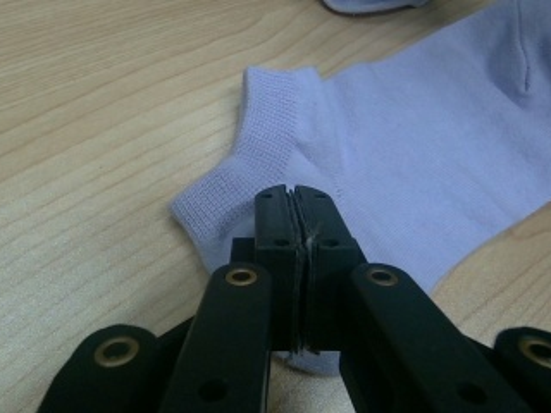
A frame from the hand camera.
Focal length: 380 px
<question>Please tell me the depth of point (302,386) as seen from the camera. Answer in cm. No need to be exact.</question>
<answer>About 9 cm.</answer>
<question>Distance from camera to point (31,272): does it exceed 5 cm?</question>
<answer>yes</answer>
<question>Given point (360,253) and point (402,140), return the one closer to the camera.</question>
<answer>It looks like point (360,253) is nearer.</answer>
